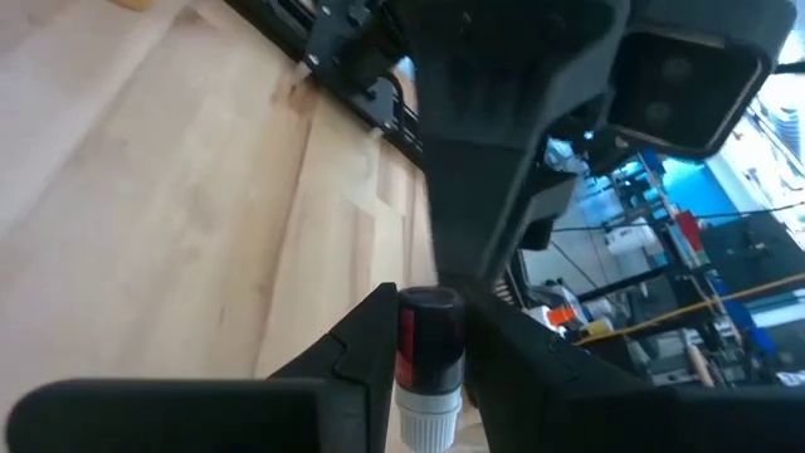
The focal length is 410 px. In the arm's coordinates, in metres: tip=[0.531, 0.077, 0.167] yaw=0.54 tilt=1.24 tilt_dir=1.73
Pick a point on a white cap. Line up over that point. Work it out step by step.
White cap: pixel (429, 410)
Where the gripper would land: (439, 298)
Offset right in the image ~ 0.004 m
Offset up in the image ~ -0.026 m
Image right, in the arm's axes = (cos(yaw), sin(yaw)) = (cos(0.54), sin(0.54)) = (0.858, 0.514)
Image up, in the arm's axes = (-sin(yaw), cos(yaw)) = (-0.514, 0.858)
Move = offset right * image right + offset up * image up = 0.004 * (0.858, 0.514) + (-0.026) * (-0.514, 0.858) = (0.017, -0.020) m
Goal = tip + move = (0.531, 0.077) + (0.017, -0.020) = (0.548, 0.057) m
Distance to move = sqrt(0.017**2 + (-0.020)**2) = 0.026 m
Lined up already (within 0.02 m)? 0.026 >= 0.02, so no
